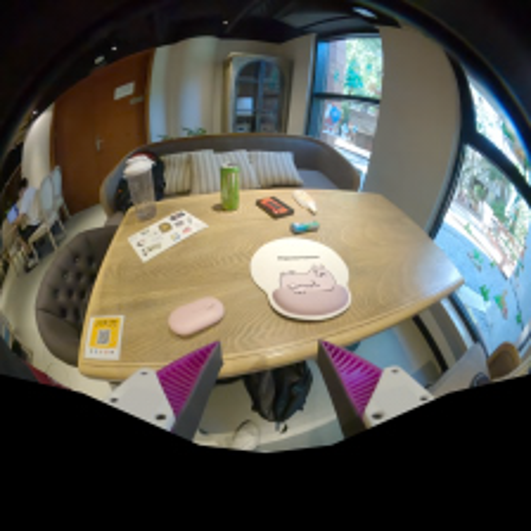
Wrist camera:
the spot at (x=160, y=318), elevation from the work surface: 0.000 meters
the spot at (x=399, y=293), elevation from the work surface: 0.000 meters
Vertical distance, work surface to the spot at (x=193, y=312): 0.016 meters
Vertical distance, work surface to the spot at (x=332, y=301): 0.019 meters
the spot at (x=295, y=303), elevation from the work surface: 0.016 meters
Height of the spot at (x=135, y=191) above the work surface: 0.107 meters
